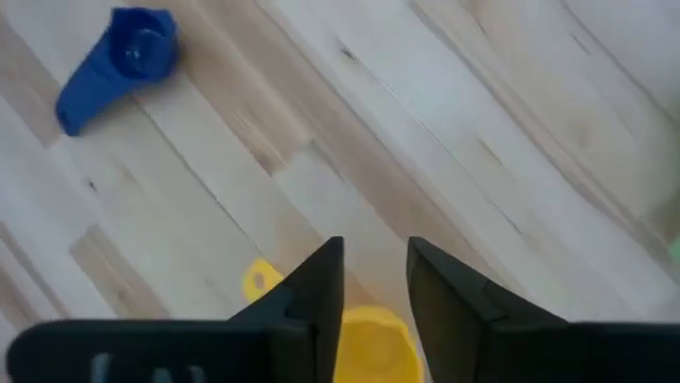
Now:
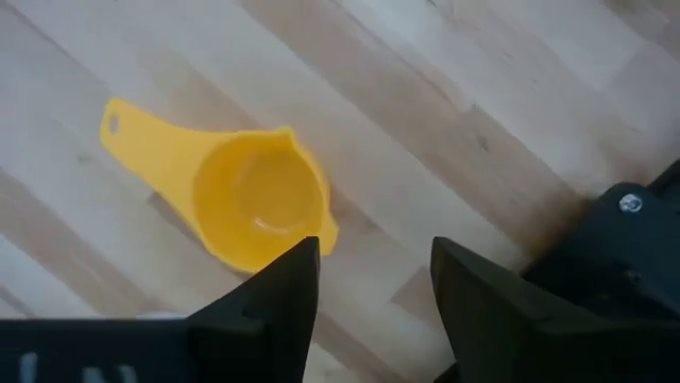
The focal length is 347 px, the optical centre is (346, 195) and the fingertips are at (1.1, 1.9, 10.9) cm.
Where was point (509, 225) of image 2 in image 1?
out of view
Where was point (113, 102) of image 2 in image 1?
[258, 263]
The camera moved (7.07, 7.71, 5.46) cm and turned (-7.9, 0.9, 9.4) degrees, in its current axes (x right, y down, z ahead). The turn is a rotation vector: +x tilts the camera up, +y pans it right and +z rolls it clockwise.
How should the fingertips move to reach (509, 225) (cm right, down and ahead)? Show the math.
Match in image 1: out of view, so can't triangulate
Estimated depth ≈ 19.7 cm
Right of the camera = (x - centre x) * depth / focal length = (509 - 346) * 19.7 / 347 = 9.3 cm
Down from the camera = (y - centre y) * depth / focal length = (225 - 195) * 19.7 / 347 = 1.7 cm
From the fingertips = (right, down, depth) - fingertips = (9.3, 1.7, 19.7) - (1.1, 1.9, 10.9) = (8.2, -0.2, 8.8) cm
Between the fingers? no
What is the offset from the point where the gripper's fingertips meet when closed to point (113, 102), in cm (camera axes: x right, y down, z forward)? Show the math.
Match in image 1: (258, 263)
Lens distortion: small
Without the rotation = (258, 263) rotated by (7.9, -0.9, -9.4) degrees = (262, 228)
Shift in x = 262 - 113 = 149 px
Pixels from centre = 262 - 346 = -84 px
Depth = (focal length * move right - pixels from centre * move ahead) / shift = (347 * 7.07 - (-84) * 5.46) / 149 = (2453.29 - (-458.64)) / 149 = 2911.93 / 149 = 19.5 cm
Right of the camera ≈ -13.3 cm
Down from the camera ≈ -5.3 cm
From the fingertips = (right, down, depth) - fingertips = (-13.3, -5.3, 19.5) - (1.1, 1.9, 10.9) = (-14.4, -7.2, 8.6) cm
Between the fingers? no
